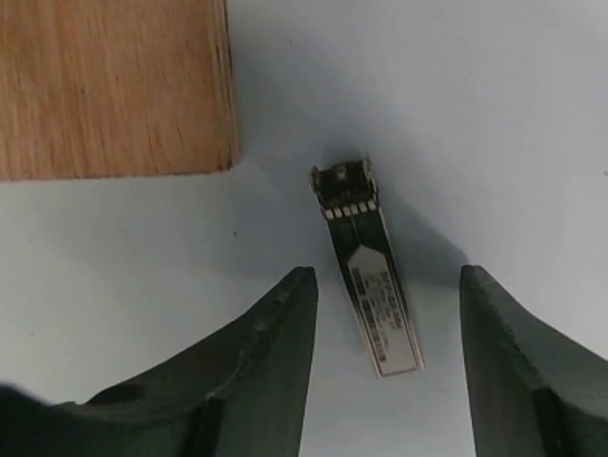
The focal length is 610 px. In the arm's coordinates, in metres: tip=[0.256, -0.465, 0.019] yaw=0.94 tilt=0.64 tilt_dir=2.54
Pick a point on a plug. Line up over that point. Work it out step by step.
Plug: pixel (365, 267)
Spot straight below the gripper: (386, 279)
Offset right in the image ≈ -0.005 m
Offset up in the image ≈ 0.004 m
Image right, in the arm's axes = (cos(yaw), sin(yaw)) = (cos(0.94), sin(0.94)) = (0.590, 0.808)
Image up, in the arm's axes = (-sin(yaw), cos(yaw)) = (-0.808, 0.590)
Move = offset right · image right + offset up · image up = -0.005 · (0.590, 0.808) + 0.004 · (-0.808, 0.590) = (-0.006, -0.002) m
Target = tip + move = (0.256, -0.465) + (-0.006, -0.002) = (0.250, -0.467) m
Length of the move = √((-0.006)² + (-0.002)²) = 0.006 m
Lined up to begin with (within 0.02 m)? 0.006 < 0.02, so yes
